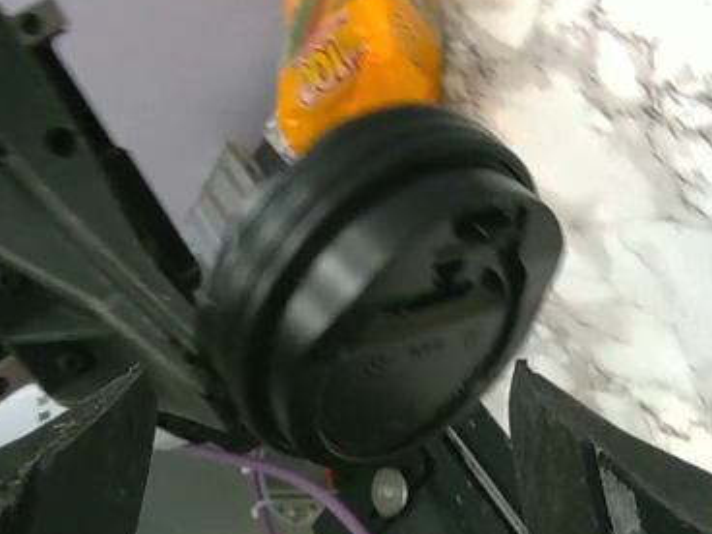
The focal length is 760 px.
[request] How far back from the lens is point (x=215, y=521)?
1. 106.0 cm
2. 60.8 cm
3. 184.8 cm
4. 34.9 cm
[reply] 2
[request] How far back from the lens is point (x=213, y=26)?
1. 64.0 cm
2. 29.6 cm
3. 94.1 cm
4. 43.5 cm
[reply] 1
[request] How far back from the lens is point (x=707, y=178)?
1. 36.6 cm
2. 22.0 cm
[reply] 1
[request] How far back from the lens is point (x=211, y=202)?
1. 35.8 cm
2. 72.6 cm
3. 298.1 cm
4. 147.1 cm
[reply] 2
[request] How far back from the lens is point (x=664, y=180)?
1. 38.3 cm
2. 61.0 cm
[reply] 1
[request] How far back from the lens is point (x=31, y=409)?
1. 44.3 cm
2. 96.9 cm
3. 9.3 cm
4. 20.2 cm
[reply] 1
